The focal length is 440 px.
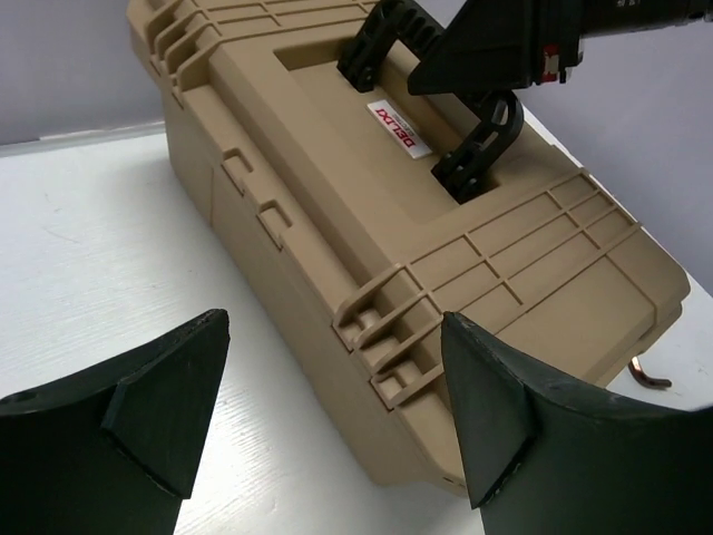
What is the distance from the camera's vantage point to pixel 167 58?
310mm

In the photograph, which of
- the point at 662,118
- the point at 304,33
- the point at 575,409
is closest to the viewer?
the point at 575,409

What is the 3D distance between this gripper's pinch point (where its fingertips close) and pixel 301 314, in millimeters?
179

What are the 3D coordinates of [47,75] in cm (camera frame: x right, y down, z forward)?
(-31.1, -20.3, 44.7)

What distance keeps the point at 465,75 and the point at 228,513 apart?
35.5 cm

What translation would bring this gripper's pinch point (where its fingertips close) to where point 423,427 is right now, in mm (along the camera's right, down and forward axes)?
(44, 63, 75)

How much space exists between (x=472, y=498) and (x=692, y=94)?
79.0 cm

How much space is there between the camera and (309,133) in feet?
0.90

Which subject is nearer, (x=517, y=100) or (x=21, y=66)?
(x=517, y=100)

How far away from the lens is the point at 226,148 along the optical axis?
0.29 m

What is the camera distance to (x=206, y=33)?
0.31m

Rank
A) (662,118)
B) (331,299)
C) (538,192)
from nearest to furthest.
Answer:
(331,299), (538,192), (662,118)

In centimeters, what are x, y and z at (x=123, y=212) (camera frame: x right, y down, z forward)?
(-23.4, -6.2, 45.2)

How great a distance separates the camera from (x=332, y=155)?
0.27 metres

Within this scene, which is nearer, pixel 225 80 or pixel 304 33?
pixel 225 80

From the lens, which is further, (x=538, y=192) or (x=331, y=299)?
(x=538, y=192)

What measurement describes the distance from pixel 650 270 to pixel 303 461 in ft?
0.98

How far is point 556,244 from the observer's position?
0.27 metres

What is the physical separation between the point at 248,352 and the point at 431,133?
0.822ft

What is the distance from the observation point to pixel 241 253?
1.322 ft

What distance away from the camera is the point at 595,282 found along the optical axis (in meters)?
0.26

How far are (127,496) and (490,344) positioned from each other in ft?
0.28

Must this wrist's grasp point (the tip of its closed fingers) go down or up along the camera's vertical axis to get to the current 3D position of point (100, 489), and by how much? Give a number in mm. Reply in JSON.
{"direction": "down", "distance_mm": 22}

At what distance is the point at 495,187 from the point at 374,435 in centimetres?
19.4

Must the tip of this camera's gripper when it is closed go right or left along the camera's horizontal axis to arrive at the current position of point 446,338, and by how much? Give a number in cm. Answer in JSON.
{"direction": "right", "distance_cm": 3.7}

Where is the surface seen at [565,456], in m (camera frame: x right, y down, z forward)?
(0.032, 0.027, 0.063)

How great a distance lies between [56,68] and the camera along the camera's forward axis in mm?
446
